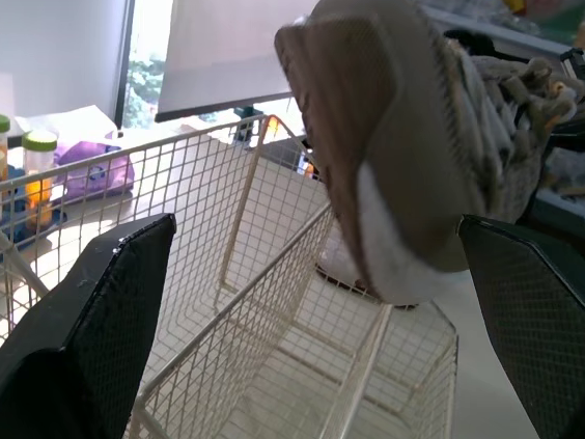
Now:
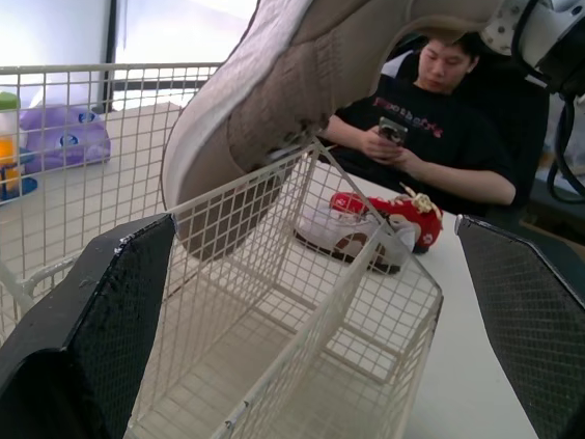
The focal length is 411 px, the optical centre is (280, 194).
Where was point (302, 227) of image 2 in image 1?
[324, 260]
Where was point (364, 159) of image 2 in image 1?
hidden
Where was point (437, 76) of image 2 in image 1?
hidden
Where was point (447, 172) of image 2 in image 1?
hidden
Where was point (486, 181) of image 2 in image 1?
hidden
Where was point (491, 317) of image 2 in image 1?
on the gripper
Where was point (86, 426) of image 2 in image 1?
on the gripper
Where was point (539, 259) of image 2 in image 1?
on the gripper
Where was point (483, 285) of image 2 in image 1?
on the gripper
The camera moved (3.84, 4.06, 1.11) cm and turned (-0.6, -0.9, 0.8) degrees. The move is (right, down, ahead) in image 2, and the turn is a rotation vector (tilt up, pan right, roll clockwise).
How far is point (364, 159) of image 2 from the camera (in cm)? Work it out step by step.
In image 1: hidden, so can't triangulate
Depth ≈ 112.4 cm
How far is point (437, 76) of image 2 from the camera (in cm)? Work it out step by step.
In image 1: hidden, so can't triangulate
Depth ≈ 119.3 cm
